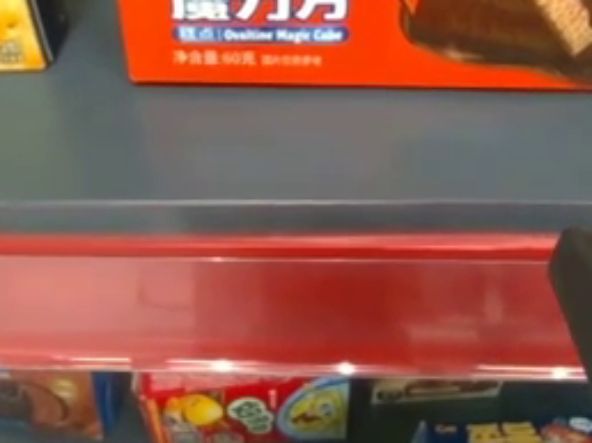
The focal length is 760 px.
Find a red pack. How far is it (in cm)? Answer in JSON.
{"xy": [209, 409], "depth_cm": 54.5}
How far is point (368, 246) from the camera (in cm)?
19.8
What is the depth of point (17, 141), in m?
0.220
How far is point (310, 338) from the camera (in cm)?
20.9
